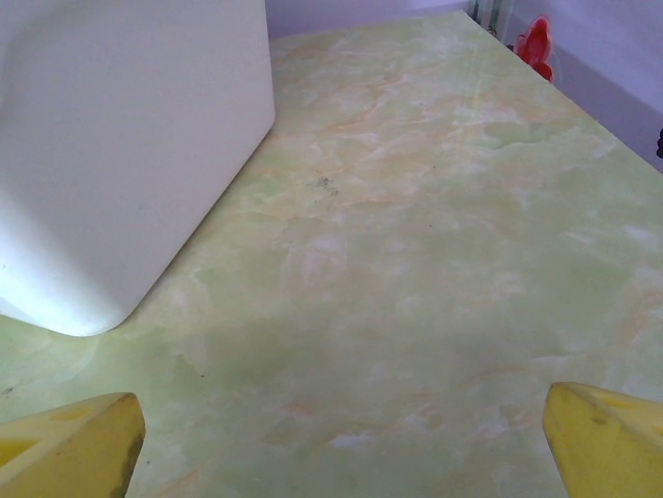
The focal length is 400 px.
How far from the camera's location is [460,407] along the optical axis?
151mm

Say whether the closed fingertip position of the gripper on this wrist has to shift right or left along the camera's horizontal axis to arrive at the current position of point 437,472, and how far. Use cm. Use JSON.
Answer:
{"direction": "right", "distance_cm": 3.4}

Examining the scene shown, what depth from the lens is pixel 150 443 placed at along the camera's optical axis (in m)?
0.148

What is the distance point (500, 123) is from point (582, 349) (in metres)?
0.164

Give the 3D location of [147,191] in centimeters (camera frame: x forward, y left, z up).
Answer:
(16.8, 7.8, 2.4)

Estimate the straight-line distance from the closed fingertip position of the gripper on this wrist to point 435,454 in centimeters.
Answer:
6.8

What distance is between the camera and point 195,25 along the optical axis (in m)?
0.168

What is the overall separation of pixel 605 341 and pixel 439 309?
2.66 inches

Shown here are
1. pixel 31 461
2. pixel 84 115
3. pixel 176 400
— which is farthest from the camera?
pixel 176 400

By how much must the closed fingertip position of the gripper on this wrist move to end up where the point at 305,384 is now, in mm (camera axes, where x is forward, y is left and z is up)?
(67, 13, -17)

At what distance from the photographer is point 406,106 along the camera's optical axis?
0.289 metres

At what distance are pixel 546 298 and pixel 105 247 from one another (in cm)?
18.6

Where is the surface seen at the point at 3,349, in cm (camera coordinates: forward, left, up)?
(17.7, 14.7, -4.4)

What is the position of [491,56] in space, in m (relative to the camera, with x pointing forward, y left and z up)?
(0.334, -0.131, 0.161)

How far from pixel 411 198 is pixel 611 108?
22.3 cm

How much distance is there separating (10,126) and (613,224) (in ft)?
0.827

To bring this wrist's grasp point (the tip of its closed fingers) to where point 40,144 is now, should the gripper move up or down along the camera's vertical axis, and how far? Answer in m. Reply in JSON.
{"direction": "up", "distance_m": 0.067}

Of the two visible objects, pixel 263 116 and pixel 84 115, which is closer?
pixel 84 115

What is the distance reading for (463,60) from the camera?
1.087 ft

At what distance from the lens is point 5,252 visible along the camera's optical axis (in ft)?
0.402

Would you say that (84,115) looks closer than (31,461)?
No

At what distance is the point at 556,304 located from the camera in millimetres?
177

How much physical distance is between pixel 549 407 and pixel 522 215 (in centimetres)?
14.3

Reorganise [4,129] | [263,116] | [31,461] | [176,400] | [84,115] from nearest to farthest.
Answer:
1. [31,461]
2. [4,129]
3. [84,115]
4. [176,400]
5. [263,116]

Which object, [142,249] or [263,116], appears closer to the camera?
[142,249]

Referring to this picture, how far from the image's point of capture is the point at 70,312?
0.514 feet

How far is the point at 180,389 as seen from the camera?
161 mm
